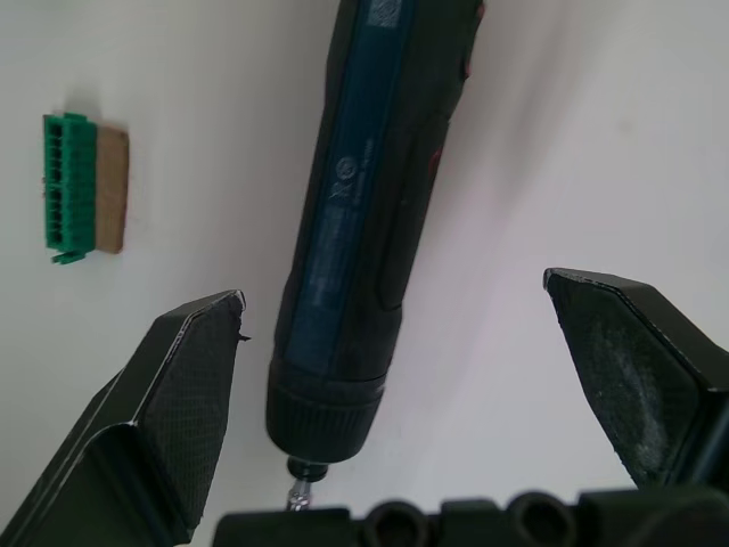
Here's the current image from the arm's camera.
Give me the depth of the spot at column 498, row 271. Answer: about 13.8 cm
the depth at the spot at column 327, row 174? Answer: about 11.1 cm
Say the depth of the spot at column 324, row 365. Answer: about 11.9 cm
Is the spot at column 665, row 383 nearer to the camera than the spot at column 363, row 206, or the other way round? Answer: the spot at column 665, row 383
